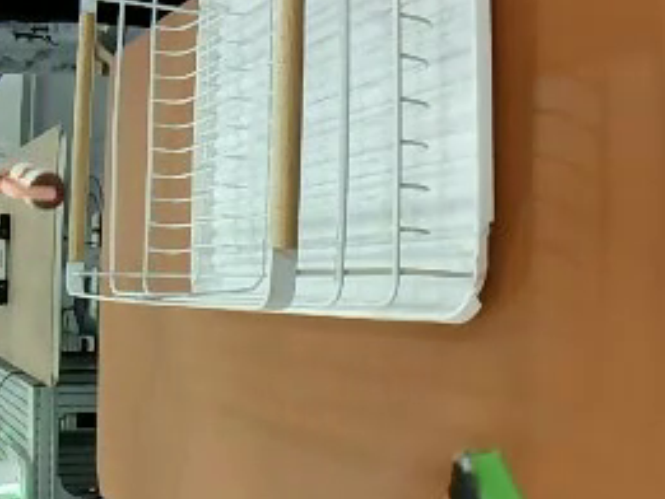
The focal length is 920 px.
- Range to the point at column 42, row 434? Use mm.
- 1875 millimetres.
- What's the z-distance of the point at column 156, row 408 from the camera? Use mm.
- Maybe 1078 millimetres.
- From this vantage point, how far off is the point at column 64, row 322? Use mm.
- The camera is 1904 millimetres from the point at column 64, row 322.
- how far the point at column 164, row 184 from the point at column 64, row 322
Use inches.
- Best guess: 35.7 inches.
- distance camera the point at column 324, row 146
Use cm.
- I'd say 73.3 centimetres.
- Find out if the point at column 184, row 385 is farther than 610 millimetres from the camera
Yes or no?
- yes
